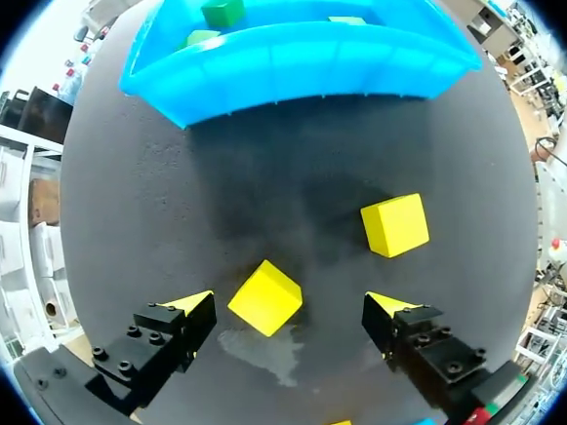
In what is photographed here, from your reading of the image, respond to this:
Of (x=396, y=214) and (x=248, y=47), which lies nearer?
(x=248, y=47)

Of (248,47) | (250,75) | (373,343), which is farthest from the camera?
(373,343)

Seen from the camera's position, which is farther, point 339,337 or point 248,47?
point 339,337

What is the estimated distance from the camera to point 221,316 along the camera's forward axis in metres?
0.13

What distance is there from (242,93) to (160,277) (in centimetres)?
14.5

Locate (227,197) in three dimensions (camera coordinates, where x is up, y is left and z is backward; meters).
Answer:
(0.010, 0.038, -0.135)

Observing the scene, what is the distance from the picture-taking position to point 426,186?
0.432ft

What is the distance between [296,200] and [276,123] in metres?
0.06

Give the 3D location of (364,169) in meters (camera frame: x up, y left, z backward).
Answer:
(0.031, -0.056, -0.134)

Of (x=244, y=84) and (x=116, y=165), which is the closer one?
(x=244, y=84)

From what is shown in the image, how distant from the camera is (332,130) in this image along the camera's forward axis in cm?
13.5

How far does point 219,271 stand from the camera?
0.13 m

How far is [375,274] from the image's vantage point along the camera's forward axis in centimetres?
13.0

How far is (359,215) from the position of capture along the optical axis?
13.2cm

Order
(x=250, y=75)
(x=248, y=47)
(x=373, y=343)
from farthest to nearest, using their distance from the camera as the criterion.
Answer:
(x=373, y=343) → (x=250, y=75) → (x=248, y=47)

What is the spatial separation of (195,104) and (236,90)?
0.03 m

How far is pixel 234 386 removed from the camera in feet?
0.42

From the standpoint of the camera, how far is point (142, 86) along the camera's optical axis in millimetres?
72

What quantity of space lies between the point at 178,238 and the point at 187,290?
0.04 metres

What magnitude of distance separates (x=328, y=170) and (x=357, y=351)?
0.464 feet

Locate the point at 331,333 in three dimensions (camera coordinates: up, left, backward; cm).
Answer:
(-8.9, -3.5, -12.9)

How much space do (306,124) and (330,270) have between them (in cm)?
10.3

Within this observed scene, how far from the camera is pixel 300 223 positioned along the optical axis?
0.437 ft
